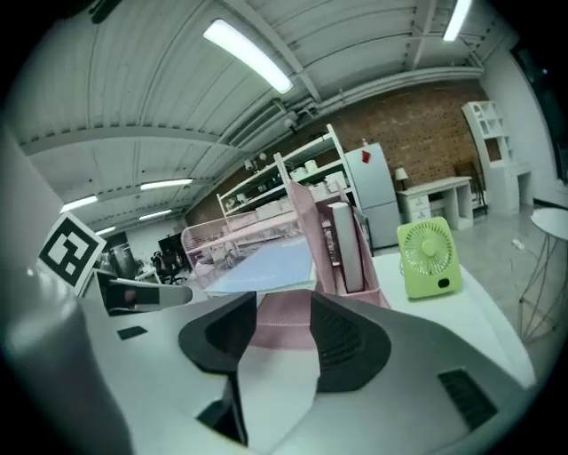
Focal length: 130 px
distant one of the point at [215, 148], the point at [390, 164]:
the point at [215, 148]
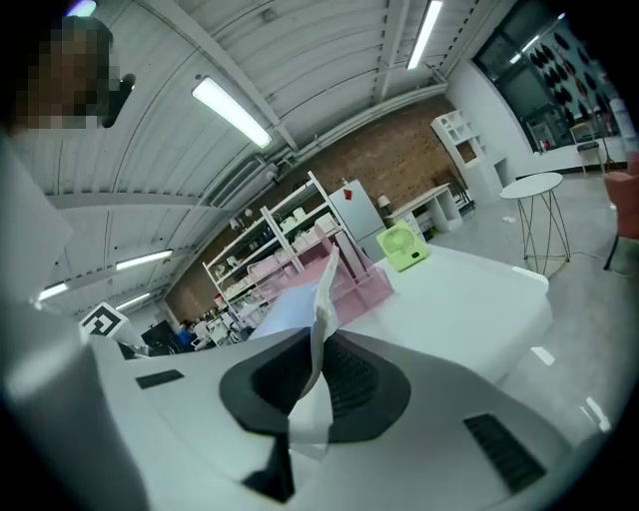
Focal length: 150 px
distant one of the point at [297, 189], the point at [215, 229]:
the point at [215, 229]
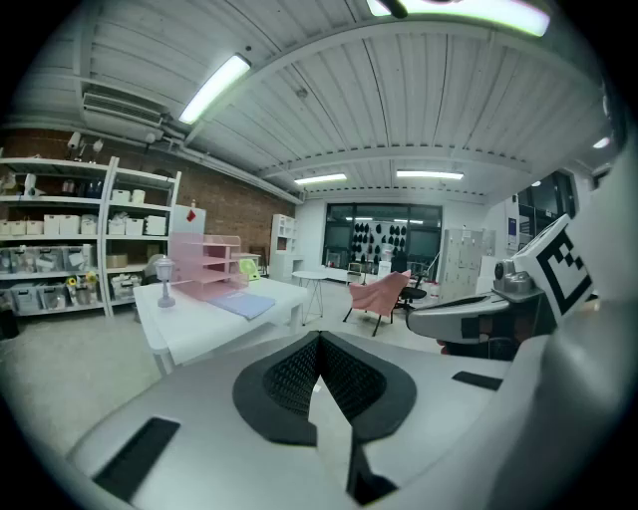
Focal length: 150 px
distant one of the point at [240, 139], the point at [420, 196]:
the point at [420, 196]
